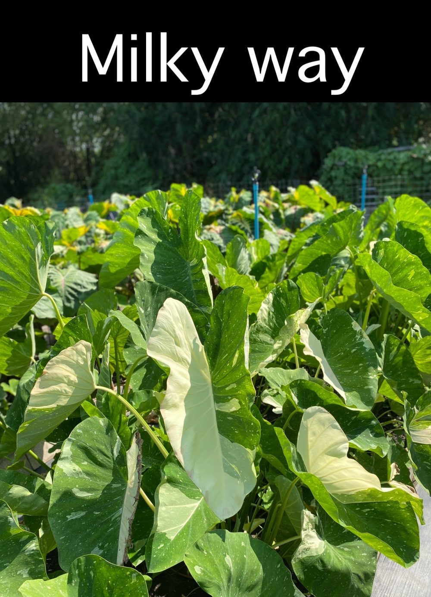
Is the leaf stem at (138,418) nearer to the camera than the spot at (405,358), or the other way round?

the leaf stem at (138,418)

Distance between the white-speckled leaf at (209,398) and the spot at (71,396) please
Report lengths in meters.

0.25 m

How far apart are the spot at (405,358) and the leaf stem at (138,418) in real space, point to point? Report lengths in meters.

0.60 m

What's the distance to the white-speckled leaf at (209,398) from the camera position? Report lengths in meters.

1.33 m

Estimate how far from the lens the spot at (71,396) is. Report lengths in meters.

1.35 m

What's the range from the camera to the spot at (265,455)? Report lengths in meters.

1.40 m

